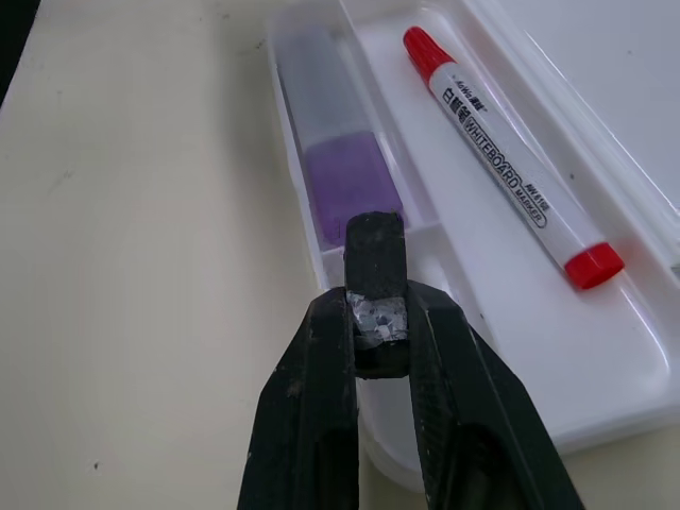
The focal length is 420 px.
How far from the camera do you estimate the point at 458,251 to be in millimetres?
143

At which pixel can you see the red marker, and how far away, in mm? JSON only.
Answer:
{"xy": [500, 158], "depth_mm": 147}

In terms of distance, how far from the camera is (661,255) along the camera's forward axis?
123 mm

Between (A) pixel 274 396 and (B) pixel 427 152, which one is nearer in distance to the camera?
(A) pixel 274 396

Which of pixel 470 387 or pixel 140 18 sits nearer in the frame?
pixel 470 387

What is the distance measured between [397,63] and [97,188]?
14.7 centimetres

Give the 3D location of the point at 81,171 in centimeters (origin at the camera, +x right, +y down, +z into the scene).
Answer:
(-11.6, -3.8, 19.1)

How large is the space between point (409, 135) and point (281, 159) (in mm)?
54

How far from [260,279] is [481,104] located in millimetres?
105

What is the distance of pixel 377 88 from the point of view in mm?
182

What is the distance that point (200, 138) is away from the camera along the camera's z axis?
0.621 feet

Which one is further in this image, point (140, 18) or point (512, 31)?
point (140, 18)

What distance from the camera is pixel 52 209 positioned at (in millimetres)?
182

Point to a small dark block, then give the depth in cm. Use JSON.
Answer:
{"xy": [375, 257], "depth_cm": 9.9}

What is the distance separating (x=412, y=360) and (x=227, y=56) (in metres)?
0.20

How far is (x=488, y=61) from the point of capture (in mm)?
177

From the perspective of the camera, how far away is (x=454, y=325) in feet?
0.25

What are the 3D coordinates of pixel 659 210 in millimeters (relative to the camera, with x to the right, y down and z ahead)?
(101, -14, 129)

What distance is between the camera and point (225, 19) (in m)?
0.23
